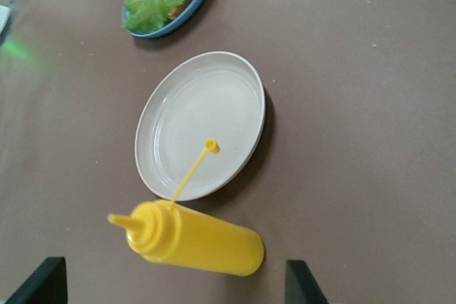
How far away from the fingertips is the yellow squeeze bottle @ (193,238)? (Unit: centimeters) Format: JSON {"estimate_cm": 13.1}
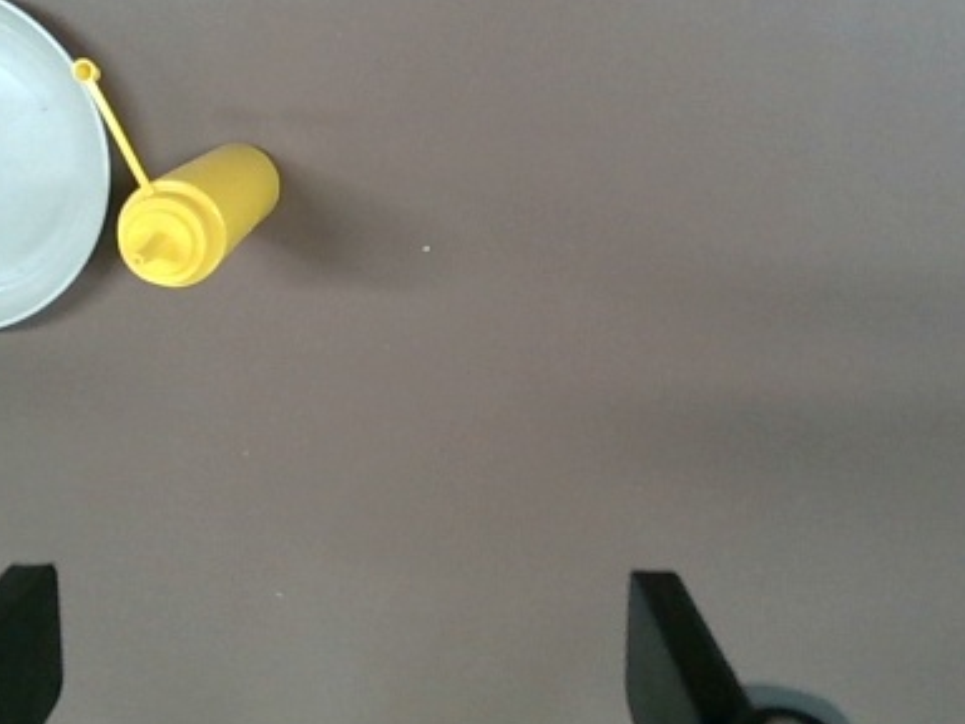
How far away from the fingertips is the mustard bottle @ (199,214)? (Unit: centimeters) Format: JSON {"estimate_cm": 27.3}
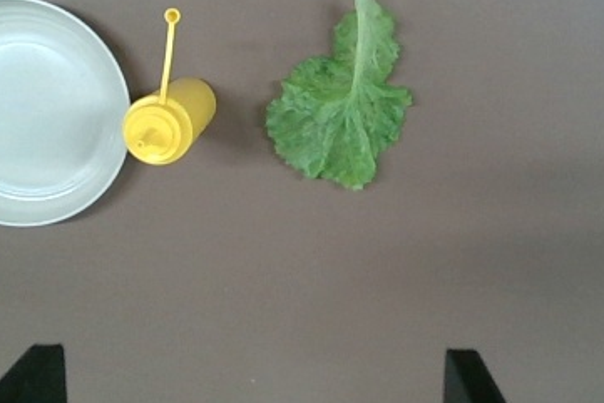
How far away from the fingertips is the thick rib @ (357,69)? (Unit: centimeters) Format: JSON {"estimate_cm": 39.6}
